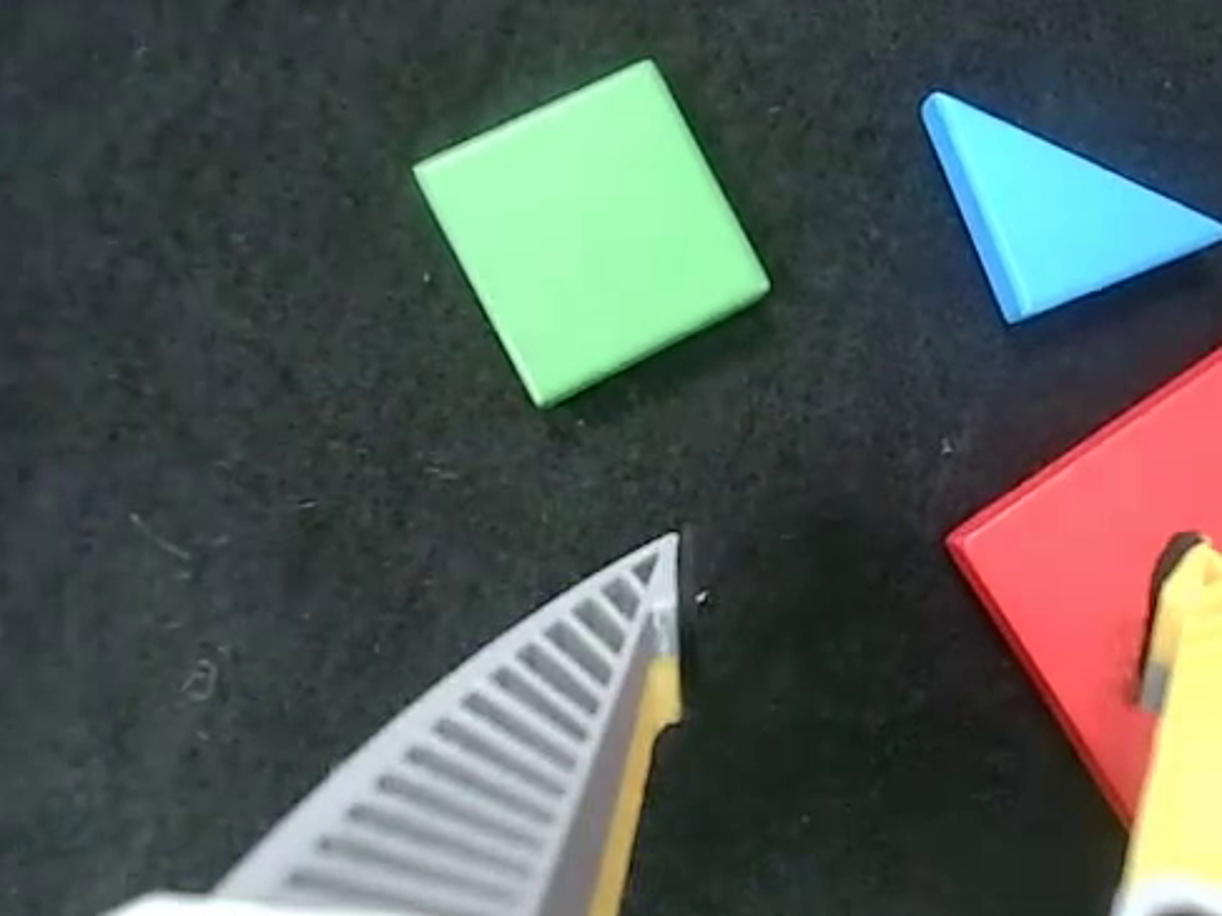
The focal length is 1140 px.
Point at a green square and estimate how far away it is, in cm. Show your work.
Position in the image: (588, 222)
Edge pixels: (533, 111), (654, 352)
Apparent size = sqrt((654 - 533)^2 + (352 - 111)^2) = 270 px
True size ≈ 3.5 cm
Depth = focal length * true size / apparent size = 1140 * 3.5 / 270 = 14.8 cm
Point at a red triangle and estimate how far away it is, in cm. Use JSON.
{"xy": [1213, 455], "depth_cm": 15.8}
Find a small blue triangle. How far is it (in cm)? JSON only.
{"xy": [1062, 229], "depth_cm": 16.0}
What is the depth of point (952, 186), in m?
0.167
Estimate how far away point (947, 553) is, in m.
0.162
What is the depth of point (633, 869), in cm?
15.3
